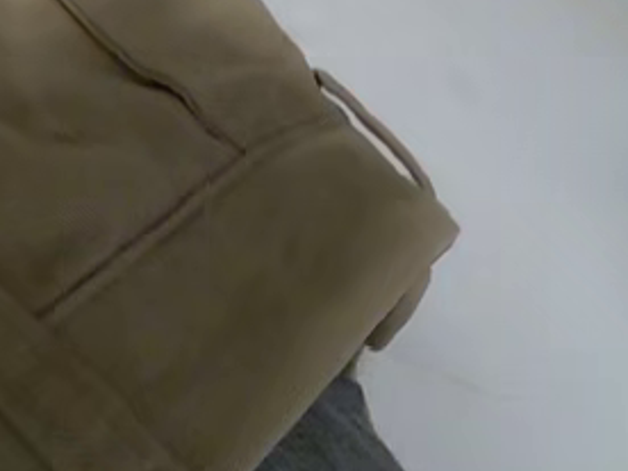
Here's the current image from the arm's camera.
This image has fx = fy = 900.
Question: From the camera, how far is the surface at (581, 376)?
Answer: 0.280 m

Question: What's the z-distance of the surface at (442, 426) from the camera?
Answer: 0.232 m

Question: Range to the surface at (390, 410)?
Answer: 0.225 m

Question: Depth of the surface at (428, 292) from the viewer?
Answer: 0.262 m

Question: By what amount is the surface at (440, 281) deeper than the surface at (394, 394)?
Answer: 0.039 m

